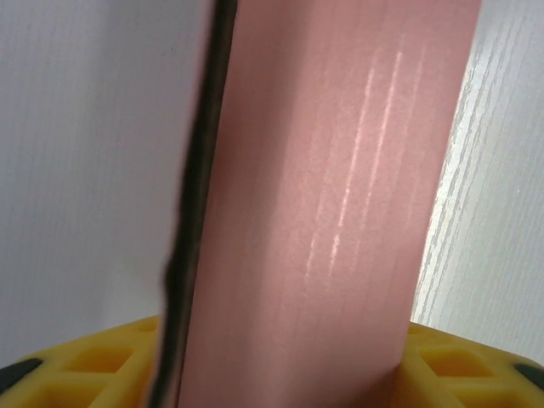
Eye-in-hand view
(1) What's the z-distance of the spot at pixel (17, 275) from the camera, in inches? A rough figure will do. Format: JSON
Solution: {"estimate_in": 7}
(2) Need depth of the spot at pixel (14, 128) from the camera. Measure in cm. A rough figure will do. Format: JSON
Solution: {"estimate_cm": 16}
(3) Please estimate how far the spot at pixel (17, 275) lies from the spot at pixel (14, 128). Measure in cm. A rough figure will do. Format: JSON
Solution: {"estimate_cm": 7}
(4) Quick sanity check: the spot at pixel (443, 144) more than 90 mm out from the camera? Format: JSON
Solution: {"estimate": false}
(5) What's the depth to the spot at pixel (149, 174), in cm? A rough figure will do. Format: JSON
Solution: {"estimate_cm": 16}
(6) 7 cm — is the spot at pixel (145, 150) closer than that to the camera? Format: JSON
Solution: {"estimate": false}
